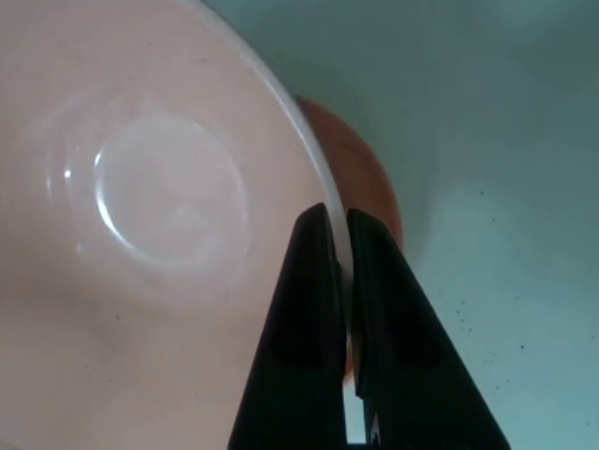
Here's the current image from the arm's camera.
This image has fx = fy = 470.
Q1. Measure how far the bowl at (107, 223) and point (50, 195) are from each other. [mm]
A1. About 21 mm.

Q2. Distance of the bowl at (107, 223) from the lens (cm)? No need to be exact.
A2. The camera is 17 cm from the bowl at (107, 223).

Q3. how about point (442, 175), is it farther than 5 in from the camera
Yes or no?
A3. yes

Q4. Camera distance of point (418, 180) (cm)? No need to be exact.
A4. I'd say 23 cm.

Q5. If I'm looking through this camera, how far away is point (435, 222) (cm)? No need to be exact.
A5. 21 cm from the camera.

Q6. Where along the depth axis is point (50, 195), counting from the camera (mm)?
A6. Depth: 165 mm.

